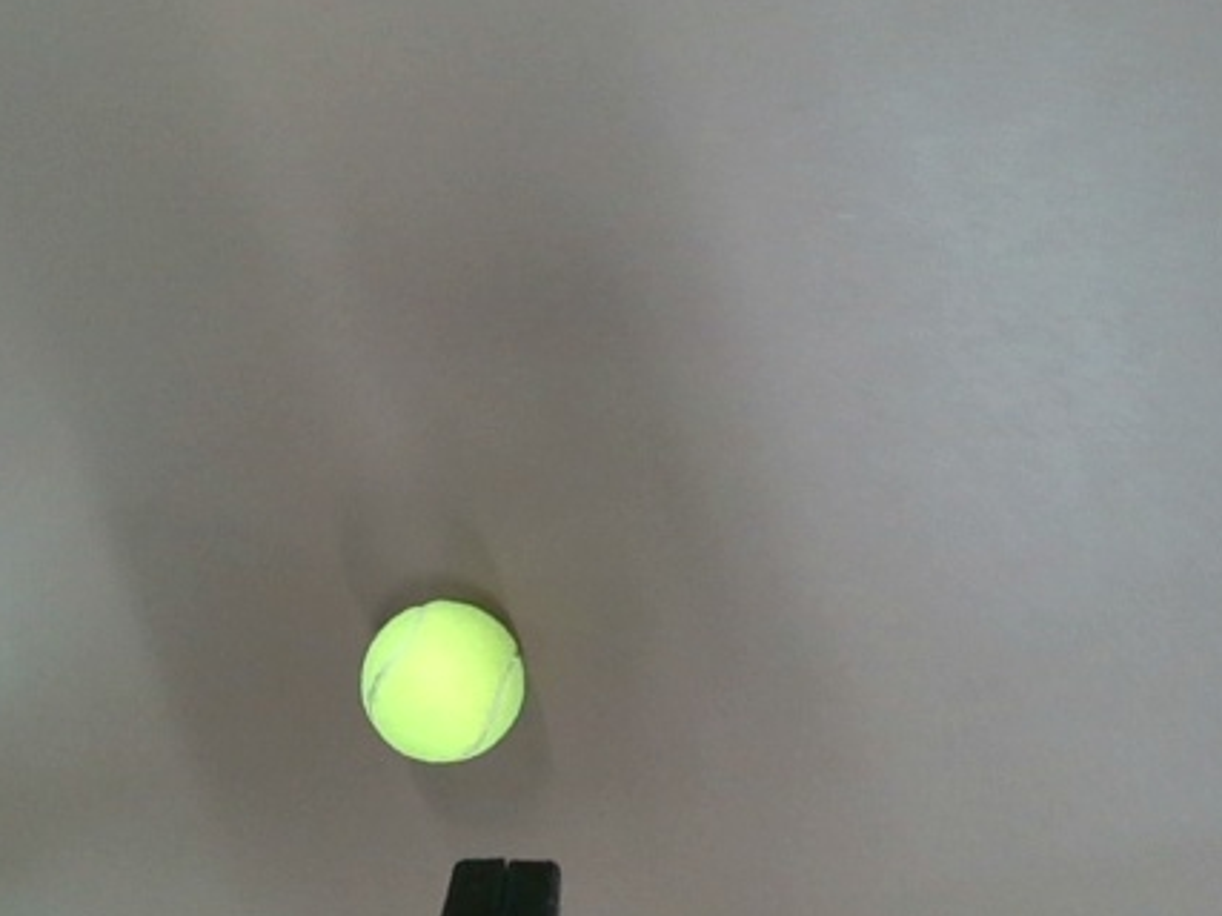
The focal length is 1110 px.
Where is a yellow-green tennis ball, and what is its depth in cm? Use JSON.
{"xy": [442, 679], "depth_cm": 40.3}
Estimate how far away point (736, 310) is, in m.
0.41
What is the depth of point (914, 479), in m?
0.41
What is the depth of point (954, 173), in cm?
38.9
